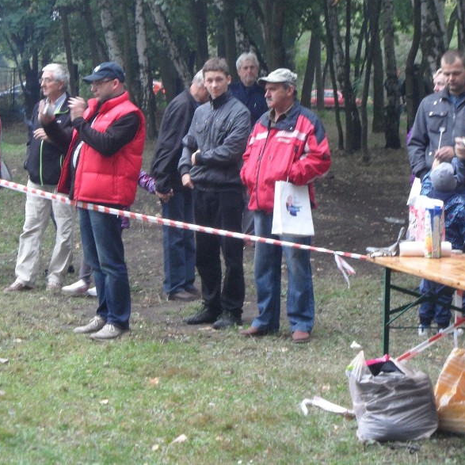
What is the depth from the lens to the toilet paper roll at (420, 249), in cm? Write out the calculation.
Edge pixels: (399, 248), (451, 249)
Real size across the view ≈ 31.5 cm
Apparent size = sqrt((451 - 399)^2 + (249 - 248)^2) = 52 px
Focal length ≈ 940 px
Depth = focal length * real size / apparent size = 940 * 31.5 / 52 = 569.4 cm
